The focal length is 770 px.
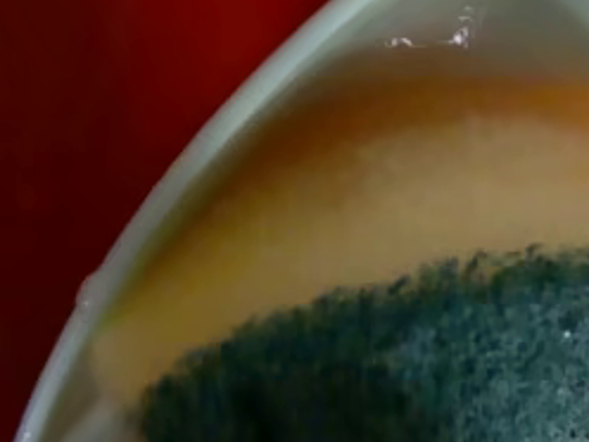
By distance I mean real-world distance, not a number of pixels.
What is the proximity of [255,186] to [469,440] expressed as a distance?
0.099ft

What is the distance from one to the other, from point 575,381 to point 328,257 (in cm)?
2.5

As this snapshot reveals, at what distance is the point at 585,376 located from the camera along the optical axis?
0.067m

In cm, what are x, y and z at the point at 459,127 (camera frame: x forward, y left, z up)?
(7.3, -1.6, 0.9)

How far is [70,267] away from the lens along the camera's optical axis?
3.13 inches

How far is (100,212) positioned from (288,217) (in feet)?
0.061

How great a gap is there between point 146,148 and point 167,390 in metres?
0.022

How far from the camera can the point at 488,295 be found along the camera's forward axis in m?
0.064

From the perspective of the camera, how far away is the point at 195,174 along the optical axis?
0.076 meters

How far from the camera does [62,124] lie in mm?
76

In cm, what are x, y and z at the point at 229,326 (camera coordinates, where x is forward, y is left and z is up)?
(7.0, 0.5, -0.9)

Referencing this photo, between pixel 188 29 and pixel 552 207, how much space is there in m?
0.037

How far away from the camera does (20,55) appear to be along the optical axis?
7.3 centimetres

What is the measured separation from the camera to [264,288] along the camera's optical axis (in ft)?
0.227

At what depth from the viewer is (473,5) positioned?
74mm

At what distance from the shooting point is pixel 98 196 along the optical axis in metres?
0.077

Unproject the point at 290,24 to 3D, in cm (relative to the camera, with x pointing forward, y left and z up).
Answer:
(7.3, 0.0, 1.8)
